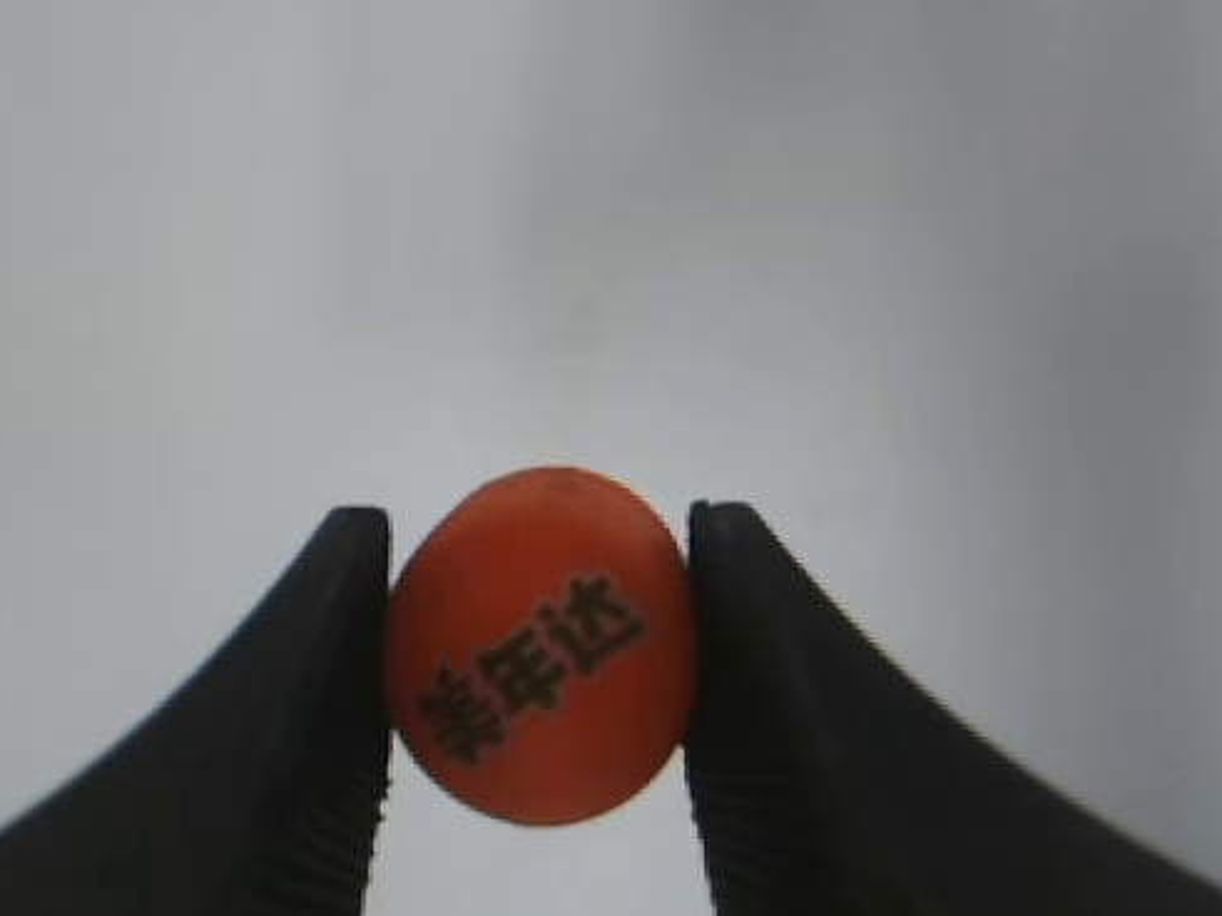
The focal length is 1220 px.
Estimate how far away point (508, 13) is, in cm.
20.5
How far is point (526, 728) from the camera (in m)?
0.106
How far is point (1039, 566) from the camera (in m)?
0.205
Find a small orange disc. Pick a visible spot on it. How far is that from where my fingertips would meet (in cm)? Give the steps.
Where the fingertips would meet: at (543, 601), depth ≈ 12.1 cm
Small orange disc: at (541, 613), depth ≈ 10.6 cm
Forward = object depth − fingertip depth = 10.6 − 12.1 = -1.5 cm
Right of the fingertips ≈ 0.0 cm
Down from the fingertips ≈ -0.2 cm
Total distance = √(forward² + right² + down²) = √((-1.5)² + 0.0² + (-0.2)²) = 1.5 cm
